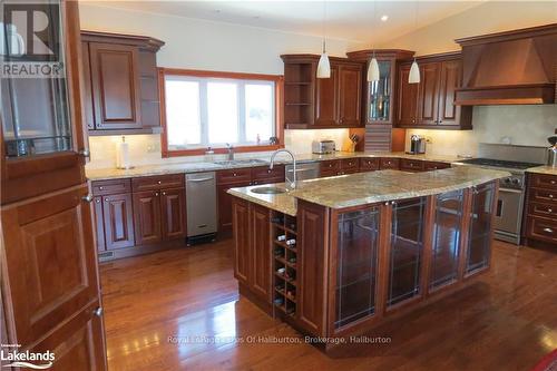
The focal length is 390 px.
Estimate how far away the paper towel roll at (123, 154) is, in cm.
451.6
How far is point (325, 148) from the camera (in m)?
6.328
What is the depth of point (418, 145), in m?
6.293
